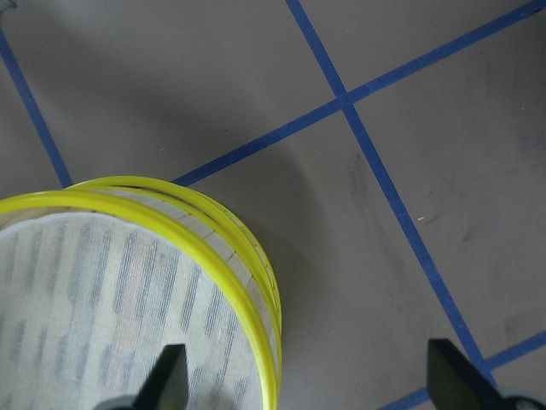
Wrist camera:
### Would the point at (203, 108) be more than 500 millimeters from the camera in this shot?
No

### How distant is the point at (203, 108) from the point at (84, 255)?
158 millimeters or so.

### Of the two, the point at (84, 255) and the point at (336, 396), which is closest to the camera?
It's the point at (84, 255).

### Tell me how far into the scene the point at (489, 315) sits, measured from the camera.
307 millimeters.

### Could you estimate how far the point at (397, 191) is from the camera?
It's 317 millimeters away.

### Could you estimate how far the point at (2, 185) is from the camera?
The depth is 340 millimeters.

